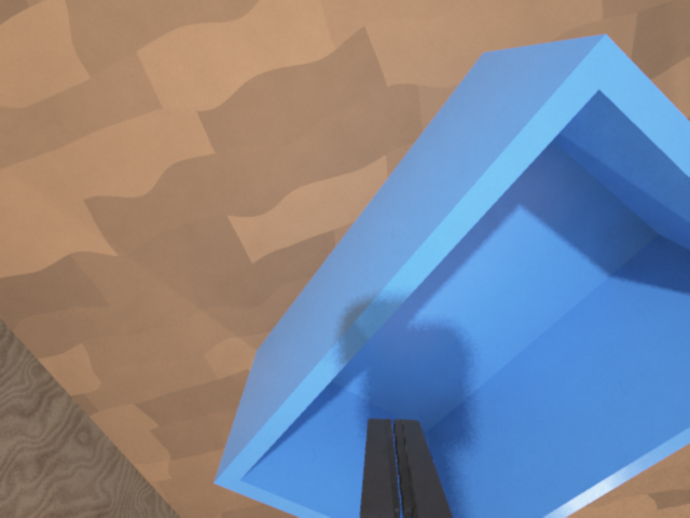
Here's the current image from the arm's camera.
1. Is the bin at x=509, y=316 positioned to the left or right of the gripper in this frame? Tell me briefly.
Hmm, right.
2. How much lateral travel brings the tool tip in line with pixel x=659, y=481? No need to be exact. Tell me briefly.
Just about 9 inches to the right.
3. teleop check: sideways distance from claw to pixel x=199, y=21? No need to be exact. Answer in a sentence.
My estimate is 3 inches to the left.
